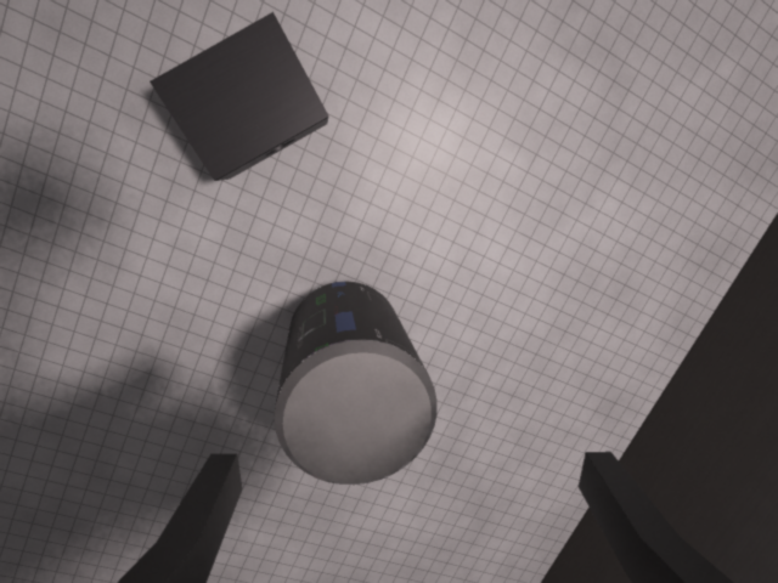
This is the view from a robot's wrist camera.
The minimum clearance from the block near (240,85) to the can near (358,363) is 3.3 inches.
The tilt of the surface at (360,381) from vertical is 90 deg.
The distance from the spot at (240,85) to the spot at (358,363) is 5.8 inches.
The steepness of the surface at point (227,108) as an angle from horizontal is 0 deg.
